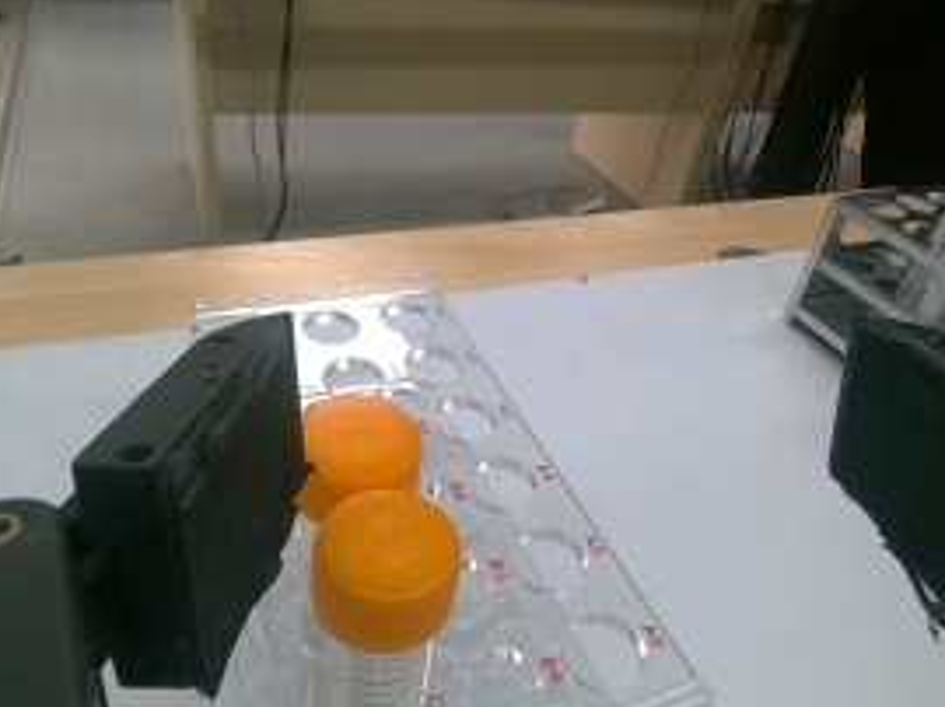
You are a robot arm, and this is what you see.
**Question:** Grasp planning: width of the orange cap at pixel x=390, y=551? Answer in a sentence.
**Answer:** The width across the orange cap at pixel x=390, y=551 works out to 1.9 centimetres.

